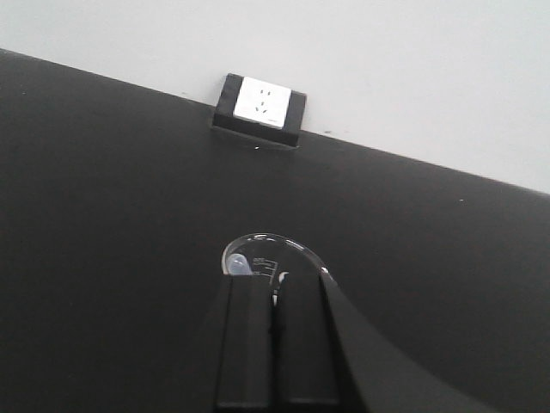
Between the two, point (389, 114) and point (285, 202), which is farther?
point (389, 114)

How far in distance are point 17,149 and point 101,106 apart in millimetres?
182

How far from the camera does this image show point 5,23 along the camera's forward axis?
28.64 inches

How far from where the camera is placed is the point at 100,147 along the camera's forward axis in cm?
55.6

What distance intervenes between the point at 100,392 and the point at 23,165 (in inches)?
12.02

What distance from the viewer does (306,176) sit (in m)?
0.63

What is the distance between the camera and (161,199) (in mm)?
491

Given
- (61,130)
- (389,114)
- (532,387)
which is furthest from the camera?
(389,114)

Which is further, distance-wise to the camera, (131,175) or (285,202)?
(285,202)

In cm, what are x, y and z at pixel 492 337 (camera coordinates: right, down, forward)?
(21.8, 14.5, 42.7)

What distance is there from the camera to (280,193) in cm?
57.3

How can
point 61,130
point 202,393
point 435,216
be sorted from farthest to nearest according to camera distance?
point 435,216
point 61,130
point 202,393

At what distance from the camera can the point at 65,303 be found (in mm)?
335

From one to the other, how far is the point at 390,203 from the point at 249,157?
22.1 centimetres

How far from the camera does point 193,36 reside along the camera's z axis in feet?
2.36

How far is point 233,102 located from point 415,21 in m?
0.32

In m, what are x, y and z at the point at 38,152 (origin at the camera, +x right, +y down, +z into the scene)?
(-0.281, -0.047, 0.508)

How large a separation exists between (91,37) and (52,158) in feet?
1.06

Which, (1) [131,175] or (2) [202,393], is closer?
(2) [202,393]

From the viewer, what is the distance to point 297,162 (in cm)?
67.0

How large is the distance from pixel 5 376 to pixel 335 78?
630 millimetres

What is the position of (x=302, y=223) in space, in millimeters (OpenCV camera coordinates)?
(34, 38, 523)

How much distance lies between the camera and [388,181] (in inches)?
27.29
